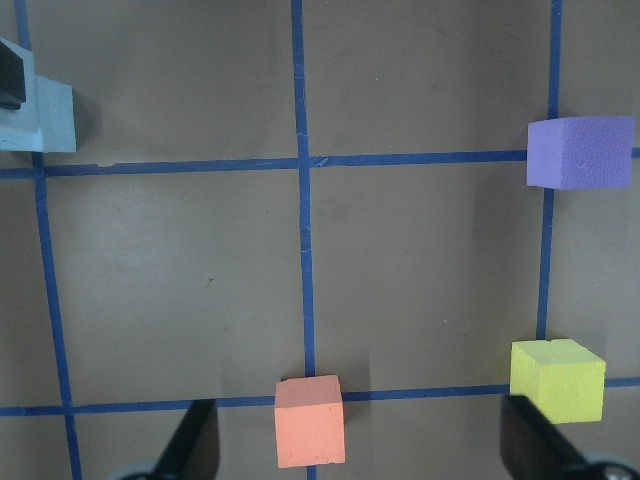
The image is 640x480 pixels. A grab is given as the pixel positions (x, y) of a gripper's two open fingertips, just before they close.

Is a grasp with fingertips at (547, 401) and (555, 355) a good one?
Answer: No

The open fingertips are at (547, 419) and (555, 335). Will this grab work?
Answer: Yes

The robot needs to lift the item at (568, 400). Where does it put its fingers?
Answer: [[548, 417], [562, 337]]

